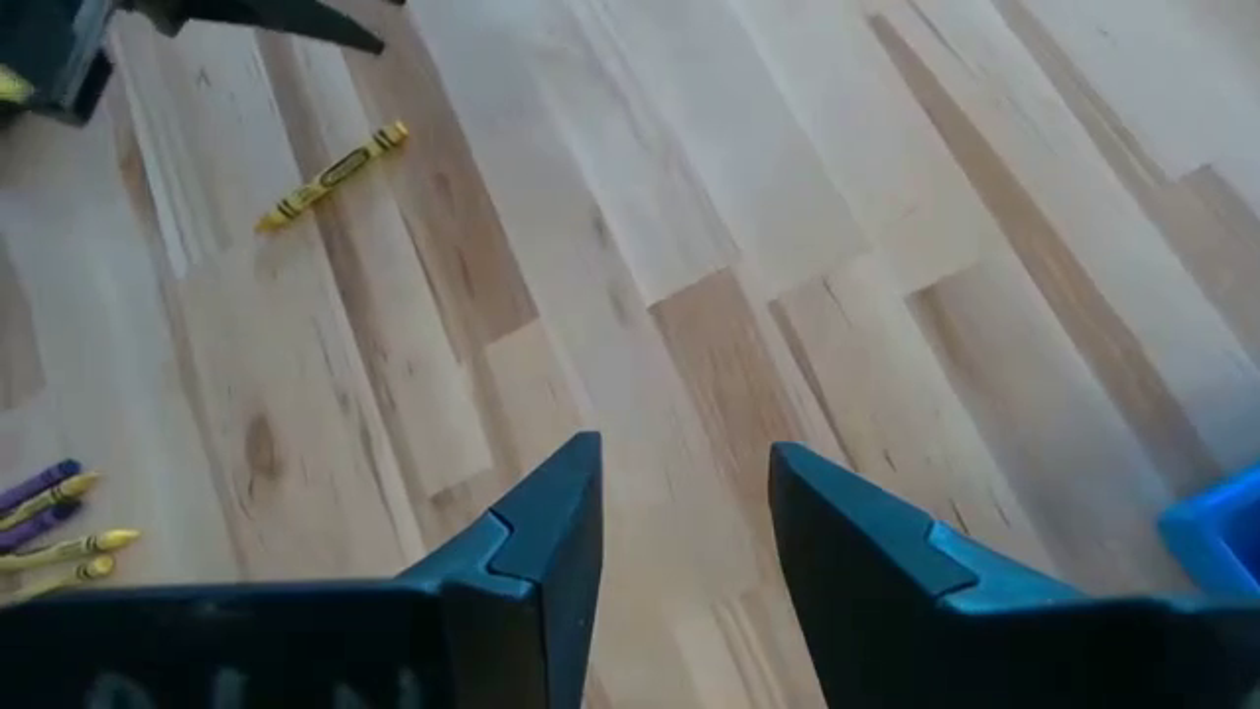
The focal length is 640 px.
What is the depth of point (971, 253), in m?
0.241
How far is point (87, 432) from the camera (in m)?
0.332
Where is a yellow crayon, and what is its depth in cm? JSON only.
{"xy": [386, 138], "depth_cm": 31.3}
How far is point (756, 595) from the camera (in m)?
0.241
